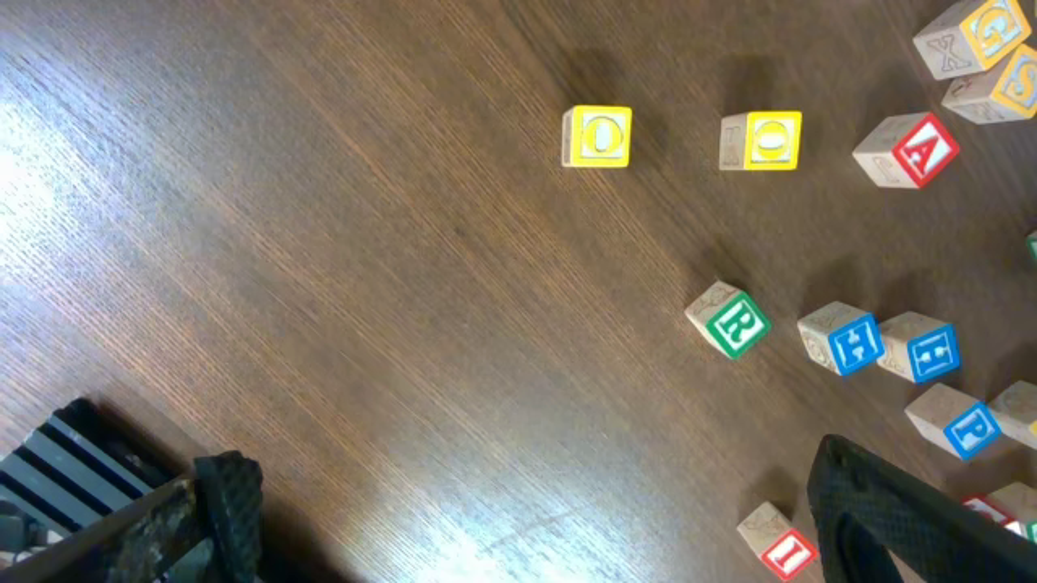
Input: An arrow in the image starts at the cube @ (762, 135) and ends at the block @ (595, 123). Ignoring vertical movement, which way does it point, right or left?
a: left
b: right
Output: a
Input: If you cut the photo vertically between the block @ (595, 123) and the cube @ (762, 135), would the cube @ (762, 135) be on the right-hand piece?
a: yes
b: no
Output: a
